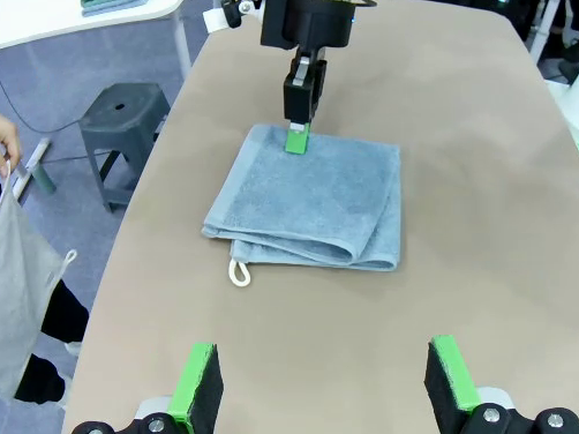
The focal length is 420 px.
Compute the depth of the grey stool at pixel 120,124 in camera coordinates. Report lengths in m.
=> Maybe 1.223 m.
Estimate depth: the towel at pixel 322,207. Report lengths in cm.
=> Looks like 44.8 cm.
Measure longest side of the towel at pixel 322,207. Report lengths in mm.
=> 195 mm, roughly.
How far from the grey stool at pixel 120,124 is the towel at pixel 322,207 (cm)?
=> roughly 107.4 cm
